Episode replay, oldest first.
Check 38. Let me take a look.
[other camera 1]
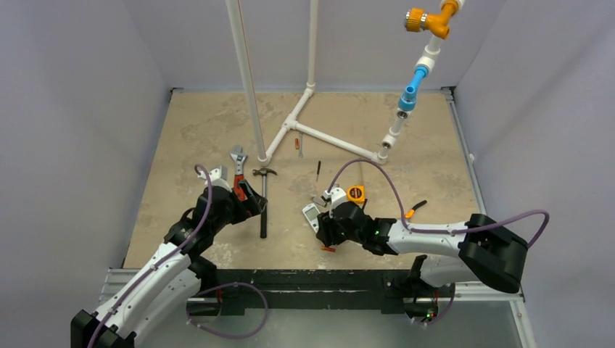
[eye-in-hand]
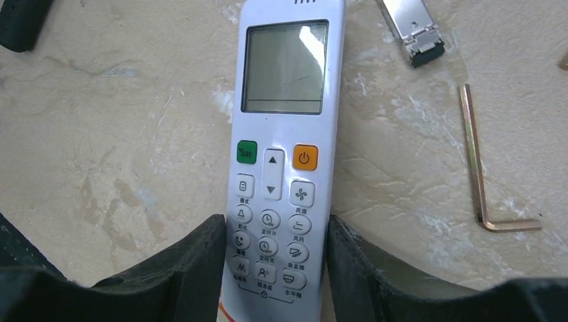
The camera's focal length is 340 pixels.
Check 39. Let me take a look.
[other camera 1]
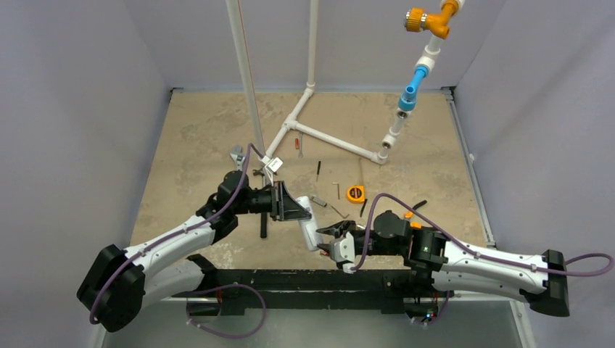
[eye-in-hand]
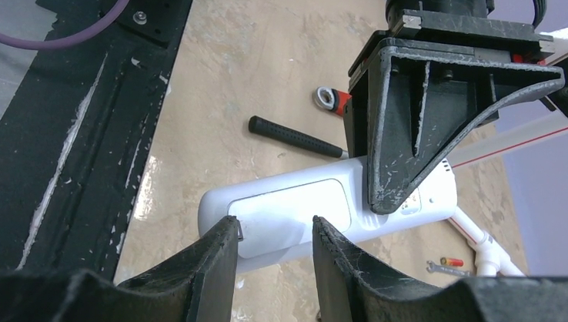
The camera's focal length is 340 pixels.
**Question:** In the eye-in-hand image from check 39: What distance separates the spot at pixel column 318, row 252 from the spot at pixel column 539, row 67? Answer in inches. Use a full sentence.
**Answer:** The spot at pixel column 318, row 252 and the spot at pixel column 539, row 67 sit about 6.0 inches from each other.

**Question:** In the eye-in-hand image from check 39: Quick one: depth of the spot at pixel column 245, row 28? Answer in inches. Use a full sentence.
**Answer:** Along the camera's viewing axis, the spot at pixel column 245, row 28 is 16.9 inches out.

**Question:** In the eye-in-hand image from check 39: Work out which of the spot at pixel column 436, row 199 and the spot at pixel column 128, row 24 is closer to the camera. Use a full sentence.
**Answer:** Between the spot at pixel column 436, row 199 and the spot at pixel column 128, row 24, the one closer to the camera is the spot at pixel column 436, row 199.

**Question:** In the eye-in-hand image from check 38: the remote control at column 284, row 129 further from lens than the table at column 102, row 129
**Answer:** no

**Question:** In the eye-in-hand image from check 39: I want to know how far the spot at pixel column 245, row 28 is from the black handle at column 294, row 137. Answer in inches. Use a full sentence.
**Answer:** In the real scene, the spot at pixel column 245, row 28 and the black handle at column 294, row 137 are separated by 6.4 inches, point to point.

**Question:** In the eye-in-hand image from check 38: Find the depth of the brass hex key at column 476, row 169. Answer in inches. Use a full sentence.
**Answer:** Along the camera's viewing axis, the brass hex key at column 476, row 169 is 5.3 inches out.

